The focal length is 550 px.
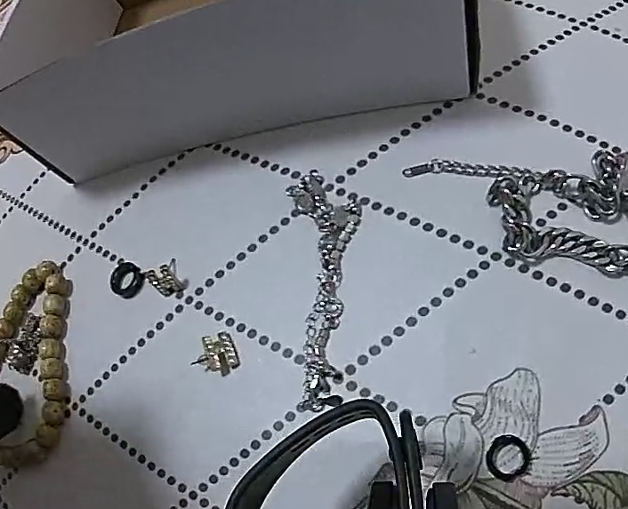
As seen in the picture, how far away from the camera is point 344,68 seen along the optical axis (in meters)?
0.181

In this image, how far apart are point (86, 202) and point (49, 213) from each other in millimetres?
24

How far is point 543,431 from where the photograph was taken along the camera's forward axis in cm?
14.4

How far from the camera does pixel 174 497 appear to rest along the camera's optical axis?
16.9cm

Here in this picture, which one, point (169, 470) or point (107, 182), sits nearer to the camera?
point (169, 470)

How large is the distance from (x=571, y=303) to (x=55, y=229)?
21.1 centimetres

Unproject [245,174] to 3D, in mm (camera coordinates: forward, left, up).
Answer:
(207, 26, 31)

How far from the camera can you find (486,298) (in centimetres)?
16.4

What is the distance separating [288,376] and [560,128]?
0.418 feet

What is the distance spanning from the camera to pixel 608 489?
0.131m

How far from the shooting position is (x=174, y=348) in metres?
0.189

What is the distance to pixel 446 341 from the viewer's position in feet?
0.532

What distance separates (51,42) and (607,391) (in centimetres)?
26.2

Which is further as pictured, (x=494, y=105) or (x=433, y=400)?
(x=494, y=105)

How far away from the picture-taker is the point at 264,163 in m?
0.206

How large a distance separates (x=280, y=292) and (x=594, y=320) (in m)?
0.102

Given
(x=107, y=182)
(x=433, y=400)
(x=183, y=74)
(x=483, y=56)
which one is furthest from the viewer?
(x=107, y=182)

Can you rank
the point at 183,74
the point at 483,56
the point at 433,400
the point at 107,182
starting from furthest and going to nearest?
the point at 107,182 → the point at 483,56 → the point at 183,74 → the point at 433,400

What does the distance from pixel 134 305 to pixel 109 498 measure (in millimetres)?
72

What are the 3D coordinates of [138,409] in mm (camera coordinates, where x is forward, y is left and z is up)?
(185, 64, -52)

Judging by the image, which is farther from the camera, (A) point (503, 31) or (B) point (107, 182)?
(B) point (107, 182)

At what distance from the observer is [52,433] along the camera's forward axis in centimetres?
19.0

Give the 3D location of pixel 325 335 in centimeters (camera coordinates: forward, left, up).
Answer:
(17.4, -0.3, -2.6)
